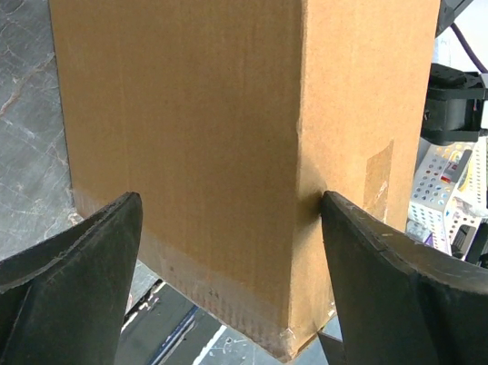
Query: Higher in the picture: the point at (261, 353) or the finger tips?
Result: the finger tips
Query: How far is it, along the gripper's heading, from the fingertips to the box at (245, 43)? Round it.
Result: ~3 cm
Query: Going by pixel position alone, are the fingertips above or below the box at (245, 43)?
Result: below
